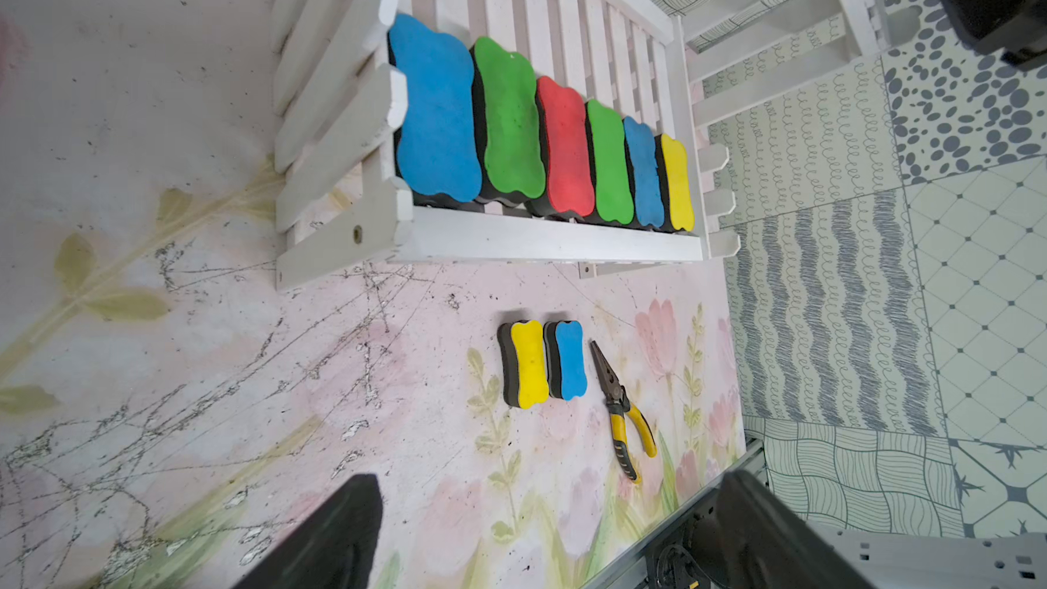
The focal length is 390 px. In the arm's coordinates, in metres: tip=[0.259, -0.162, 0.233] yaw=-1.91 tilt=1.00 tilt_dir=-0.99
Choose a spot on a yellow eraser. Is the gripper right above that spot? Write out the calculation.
Yellow eraser: at (528, 364)
Where the gripper would land: (314, 428)
Error right in the image ~ 0.159 m
Error up in the image ~ 0.041 m
Image right, in the arm's axes = (cos(yaw), sin(yaw)) = (cos(-1.91), sin(-1.91)) = (-0.333, -0.943)
Image up, in the arm's axes = (-sin(yaw), cos(yaw)) = (0.943, -0.333)
Move = error right * image right + error up * image up = 0.159 * (-0.333, -0.943) + 0.041 * (0.943, -0.333) = (-0.014, -0.164) m
Goal = tip + move = (0.259, -0.162) + (-0.014, -0.164) = (0.245, -0.326) m
Length of the move = sqrt((-0.014)**2 + (-0.164)**2) = 0.165 m
Lined up (within 0.02 m)? 0.165 >= 0.02, so no
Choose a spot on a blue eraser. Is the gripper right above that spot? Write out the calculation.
Blue eraser: at (569, 359)
Where the gripper would land: (314, 428)
Error right in the image ~ 0.212 m
Error up in the image ~ 0.047 m
Image right, in the arm's axes = (cos(yaw), sin(yaw)) = (cos(-1.91), sin(-1.91)) = (-0.333, -0.943)
Image up, in the arm's axes = (-sin(yaw), cos(yaw)) = (0.943, -0.333)
Move = error right * image right + error up * image up = 0.212 * (-0.333, -0.943) + 0.047 * (0.943, -0.333) = (-0.026, -0.216) m
Goal = tip + move = (0.259, -0.162) + (-0.026, -0.216) = (0.233, -0.378) m
Length of the move = sqrt((-0.026)**2 + (-0.216)**2) = 0.218 m
Lined up (within 0.02 m)? 0.218 >= 0.02, so no
